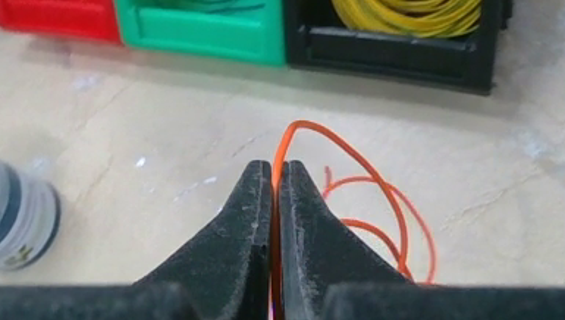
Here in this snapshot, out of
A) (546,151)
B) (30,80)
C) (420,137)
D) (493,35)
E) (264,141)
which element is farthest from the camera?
(30,80)

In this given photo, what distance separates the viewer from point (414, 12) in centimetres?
39.2

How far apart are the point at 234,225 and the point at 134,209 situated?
331 mm

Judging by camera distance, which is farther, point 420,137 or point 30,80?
point 30,80

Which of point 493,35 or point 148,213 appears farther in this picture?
point 148,213

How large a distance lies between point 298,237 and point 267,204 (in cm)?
1.7

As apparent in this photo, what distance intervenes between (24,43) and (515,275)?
39.9 centimetres

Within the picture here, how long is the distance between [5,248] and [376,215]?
231 millimetres

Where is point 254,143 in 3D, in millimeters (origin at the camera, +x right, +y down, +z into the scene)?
(-18, -11, 407)

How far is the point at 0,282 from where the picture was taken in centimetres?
43.6

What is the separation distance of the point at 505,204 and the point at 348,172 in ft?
0.29

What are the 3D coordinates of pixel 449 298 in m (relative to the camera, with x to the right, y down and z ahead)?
(0.009, 0.007, 0.035)

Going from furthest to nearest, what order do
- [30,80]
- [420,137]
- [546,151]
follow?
[30,80] → [420,137] → [546,151]

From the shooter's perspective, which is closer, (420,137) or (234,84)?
(420,137)

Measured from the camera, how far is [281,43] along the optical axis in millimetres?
377

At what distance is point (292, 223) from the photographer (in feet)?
0.34

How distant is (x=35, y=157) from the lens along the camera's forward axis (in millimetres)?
460

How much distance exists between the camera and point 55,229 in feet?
1.43

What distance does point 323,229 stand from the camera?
100 mm

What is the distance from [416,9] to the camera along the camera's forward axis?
1.281 ft

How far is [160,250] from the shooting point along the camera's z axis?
40.5 centimetres

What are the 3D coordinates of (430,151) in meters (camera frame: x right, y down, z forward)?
(0.086, -0.005, 0.369)

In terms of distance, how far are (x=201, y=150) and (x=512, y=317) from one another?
390mm
